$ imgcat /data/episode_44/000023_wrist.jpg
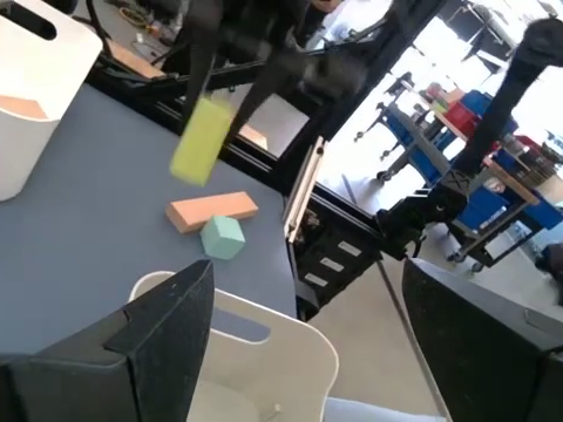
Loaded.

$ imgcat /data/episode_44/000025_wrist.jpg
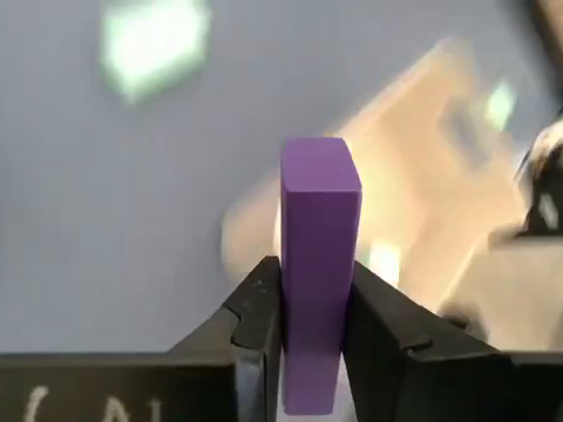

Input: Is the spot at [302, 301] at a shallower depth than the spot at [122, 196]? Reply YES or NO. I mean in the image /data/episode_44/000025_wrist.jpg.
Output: YES
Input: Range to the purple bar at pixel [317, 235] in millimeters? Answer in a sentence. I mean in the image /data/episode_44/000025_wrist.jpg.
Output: The camera is separated from the purple bar at pixel [317, 235] by 75mm.
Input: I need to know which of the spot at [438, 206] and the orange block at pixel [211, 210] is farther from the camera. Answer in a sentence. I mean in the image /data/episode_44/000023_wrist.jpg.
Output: Comparing the orange block at pixel [211, 210] and the spot at [438, 206], the more distant object is the spot at [438, 206].
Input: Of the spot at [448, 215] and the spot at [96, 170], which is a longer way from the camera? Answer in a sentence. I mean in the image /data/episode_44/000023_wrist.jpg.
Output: When the spot at [448, 215] and the spot at [96, 170] are compared by camera distance, the farther is the spot at [448, 215].
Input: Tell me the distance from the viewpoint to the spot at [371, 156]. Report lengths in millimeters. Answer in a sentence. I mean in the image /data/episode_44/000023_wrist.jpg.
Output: Seen from the camera, the spot at [371, 156] lies at a depth of 4661mm.
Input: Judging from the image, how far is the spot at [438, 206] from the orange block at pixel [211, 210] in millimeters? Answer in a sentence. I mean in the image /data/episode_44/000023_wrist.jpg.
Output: The vector from the spot at [438, 206] to the orange block at pixel [211, 210] has a length of 385mm.
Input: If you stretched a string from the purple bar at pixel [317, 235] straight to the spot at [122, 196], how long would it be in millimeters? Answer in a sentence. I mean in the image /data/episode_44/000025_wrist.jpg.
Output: Measured point to point, the purple bar at pixel [317, 235] and the spot at [122, 196] are 161mm apart.
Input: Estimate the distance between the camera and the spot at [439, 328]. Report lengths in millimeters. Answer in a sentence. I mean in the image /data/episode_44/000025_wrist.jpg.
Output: The picture puts the spot at [439, 328] at a depth of 66mm.
